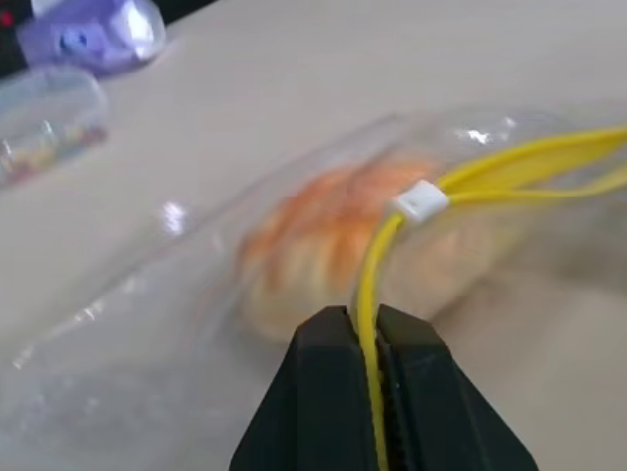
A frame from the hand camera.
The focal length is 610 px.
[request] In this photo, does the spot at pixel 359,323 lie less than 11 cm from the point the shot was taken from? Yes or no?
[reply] Yes.
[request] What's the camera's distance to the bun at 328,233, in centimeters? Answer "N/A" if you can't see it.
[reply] Approx. 18.4 cm.
